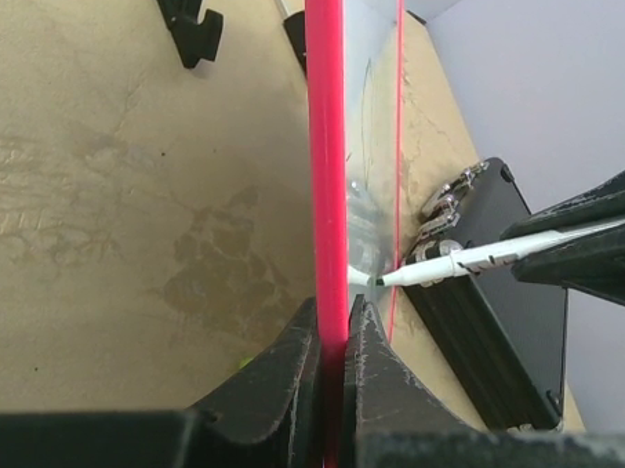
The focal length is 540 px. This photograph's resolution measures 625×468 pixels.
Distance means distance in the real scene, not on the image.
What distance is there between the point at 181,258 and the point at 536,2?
763 millimetres

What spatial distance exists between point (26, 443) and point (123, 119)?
292mm

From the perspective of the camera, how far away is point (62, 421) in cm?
3.6

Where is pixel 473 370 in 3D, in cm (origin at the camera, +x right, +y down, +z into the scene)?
(14.3, 12.1, 46.6)

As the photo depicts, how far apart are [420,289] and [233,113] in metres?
0.210

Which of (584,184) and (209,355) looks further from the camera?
(584,184)

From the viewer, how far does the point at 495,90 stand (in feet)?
2.764

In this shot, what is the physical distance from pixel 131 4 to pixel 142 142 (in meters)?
0.102

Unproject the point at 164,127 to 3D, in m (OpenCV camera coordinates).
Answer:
(-0.086, -0.062, 0.324)

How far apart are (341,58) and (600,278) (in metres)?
0.184

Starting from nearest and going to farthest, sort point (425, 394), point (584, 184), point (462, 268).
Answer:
point (425, 394) → point (462, 268) → point (584, 184)

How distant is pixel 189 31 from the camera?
1.160 ft

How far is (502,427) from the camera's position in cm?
47.3

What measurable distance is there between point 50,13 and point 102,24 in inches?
1.22

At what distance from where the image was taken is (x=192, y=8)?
1.186 ft

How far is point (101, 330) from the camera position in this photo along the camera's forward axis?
24.6 centimetres

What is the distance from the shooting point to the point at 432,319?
1.522ft

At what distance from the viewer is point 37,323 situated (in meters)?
0.227

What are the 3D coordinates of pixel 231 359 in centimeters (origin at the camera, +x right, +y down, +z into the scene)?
(-4.3, 6.7, 29.3)

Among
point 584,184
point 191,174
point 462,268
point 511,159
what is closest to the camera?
point 462,268

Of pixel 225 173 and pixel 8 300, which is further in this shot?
pixel 225 173

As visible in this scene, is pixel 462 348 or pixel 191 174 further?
pixel 462 348

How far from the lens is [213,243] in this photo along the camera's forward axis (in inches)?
12.50
